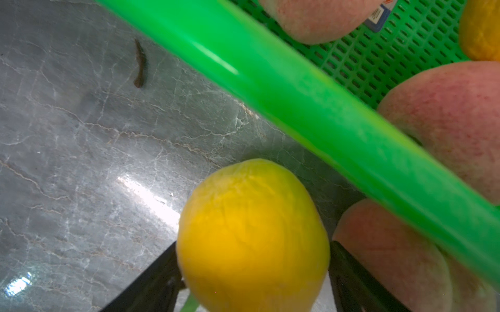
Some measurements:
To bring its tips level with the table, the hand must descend 0.04 m.
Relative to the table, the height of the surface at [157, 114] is 0.00 m.
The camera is 0.13 m above the table.
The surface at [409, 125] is 0.05 m above the table.
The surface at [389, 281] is 0.06 m above the table.
